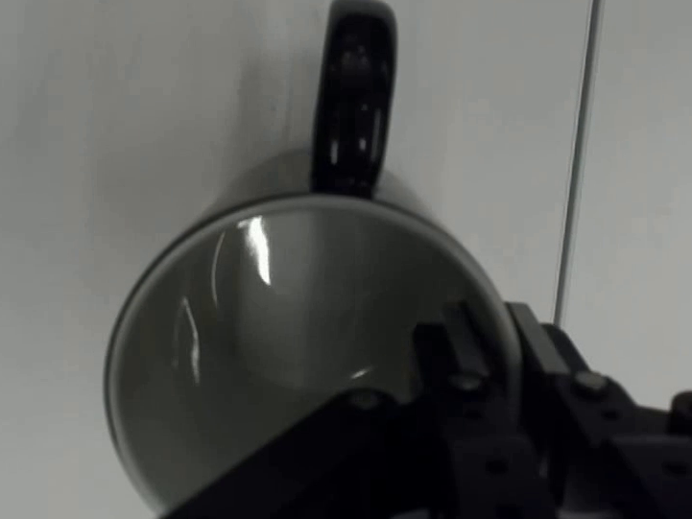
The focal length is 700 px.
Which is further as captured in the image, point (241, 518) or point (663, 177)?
point (663, 177)

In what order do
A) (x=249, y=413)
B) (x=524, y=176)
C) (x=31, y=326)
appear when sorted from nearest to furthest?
(x=249, y=413), (x=31, y=326), (x=524, y=176)

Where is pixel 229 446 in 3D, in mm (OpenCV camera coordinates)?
(-31, 50, 188)

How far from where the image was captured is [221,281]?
0.204 metres

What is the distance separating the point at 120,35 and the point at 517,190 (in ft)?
0.469

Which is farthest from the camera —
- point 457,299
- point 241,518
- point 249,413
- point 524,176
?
point 524,176

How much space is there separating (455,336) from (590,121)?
0.138 metres

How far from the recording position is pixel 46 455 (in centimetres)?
23.8

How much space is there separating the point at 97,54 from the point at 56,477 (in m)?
0.141

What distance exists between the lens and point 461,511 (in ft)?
0.297

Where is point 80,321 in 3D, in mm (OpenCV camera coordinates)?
(-88, 21, 234)

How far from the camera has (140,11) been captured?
0.729 ft

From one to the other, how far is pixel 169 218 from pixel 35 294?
50mm

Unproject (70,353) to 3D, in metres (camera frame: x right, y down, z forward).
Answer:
(-0.091, 0.031, 0.234)

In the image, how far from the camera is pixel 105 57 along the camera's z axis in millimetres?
222

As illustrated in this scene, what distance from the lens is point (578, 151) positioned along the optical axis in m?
0.255

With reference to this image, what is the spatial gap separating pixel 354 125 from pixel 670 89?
158 millimetres

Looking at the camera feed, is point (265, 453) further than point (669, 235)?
No

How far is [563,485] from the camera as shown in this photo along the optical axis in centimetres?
12.5

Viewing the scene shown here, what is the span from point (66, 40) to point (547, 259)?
0.179m

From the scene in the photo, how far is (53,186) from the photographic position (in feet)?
0.740

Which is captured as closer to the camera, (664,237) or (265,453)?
(265,453)

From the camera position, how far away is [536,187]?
25.4 centimetres
